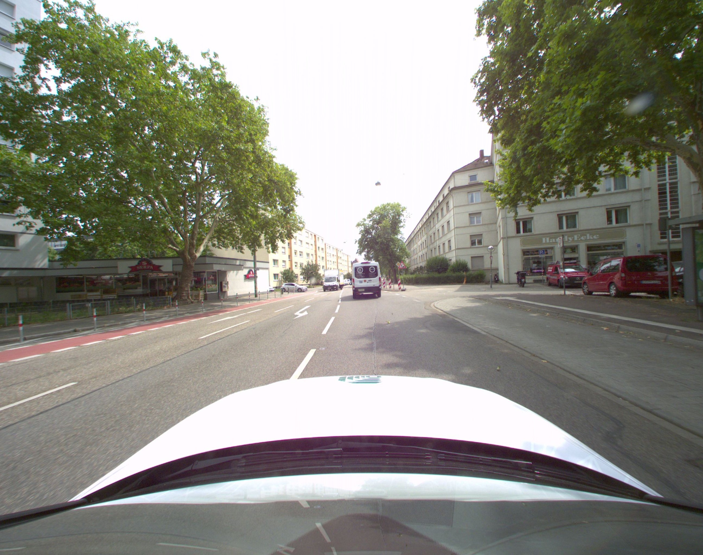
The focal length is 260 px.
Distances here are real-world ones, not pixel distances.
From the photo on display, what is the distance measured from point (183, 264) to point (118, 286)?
702cm

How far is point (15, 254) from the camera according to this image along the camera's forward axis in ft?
70.9

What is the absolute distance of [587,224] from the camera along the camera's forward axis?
79.7 ft

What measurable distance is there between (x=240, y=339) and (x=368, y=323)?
151 inches

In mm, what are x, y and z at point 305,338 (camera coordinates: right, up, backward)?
(-1306, -1575, -6722)

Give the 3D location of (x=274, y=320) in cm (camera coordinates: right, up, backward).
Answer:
(-313, -167, -999)

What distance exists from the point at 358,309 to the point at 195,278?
20378mm

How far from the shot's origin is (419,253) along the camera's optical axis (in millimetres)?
73042

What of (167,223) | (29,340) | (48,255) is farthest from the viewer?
(48,255)

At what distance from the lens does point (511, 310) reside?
1020 centimetres

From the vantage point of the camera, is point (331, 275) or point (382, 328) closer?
point (382, 328)

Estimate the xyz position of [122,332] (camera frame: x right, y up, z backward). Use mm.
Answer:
(-8479, -2014, -9539)

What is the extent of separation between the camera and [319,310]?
41.1ft

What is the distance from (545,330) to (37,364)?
11.5 m

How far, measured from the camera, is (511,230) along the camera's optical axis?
26906 millimetres

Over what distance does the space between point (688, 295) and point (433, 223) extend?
161 feet

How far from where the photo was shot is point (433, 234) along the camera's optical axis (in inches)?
2102

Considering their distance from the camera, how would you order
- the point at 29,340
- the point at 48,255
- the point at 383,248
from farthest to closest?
1. the point at 383,248
2. the point at 48,255
3. the point at 29,340

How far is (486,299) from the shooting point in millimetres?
13602

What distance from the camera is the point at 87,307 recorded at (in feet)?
60.2

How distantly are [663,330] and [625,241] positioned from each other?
975 inches

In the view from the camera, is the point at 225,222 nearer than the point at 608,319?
No
